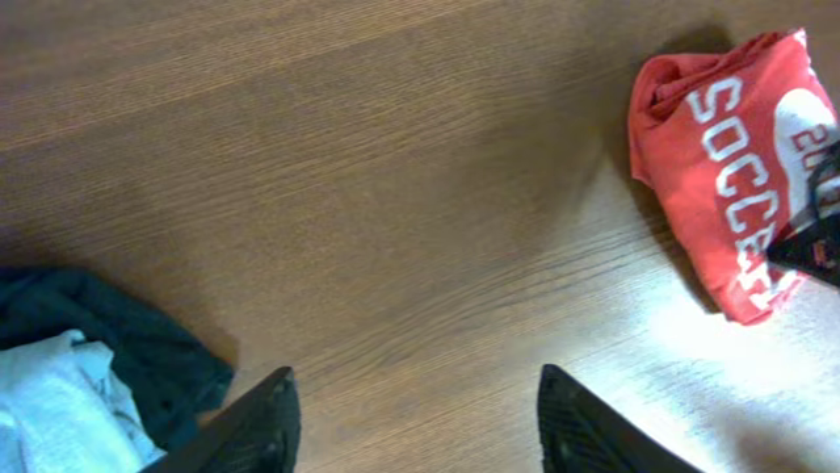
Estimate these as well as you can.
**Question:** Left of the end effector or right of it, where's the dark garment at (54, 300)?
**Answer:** Left.

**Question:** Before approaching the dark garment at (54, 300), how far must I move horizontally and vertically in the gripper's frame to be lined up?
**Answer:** 24.7 cm to the left and 9.0 cm down.

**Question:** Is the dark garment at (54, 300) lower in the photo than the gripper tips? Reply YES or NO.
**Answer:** NO.

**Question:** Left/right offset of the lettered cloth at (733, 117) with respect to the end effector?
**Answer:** 26.8 cm to the right.

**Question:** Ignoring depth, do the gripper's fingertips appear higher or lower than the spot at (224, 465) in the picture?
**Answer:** Higher.

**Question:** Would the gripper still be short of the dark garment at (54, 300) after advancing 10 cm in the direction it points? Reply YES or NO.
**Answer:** YES.

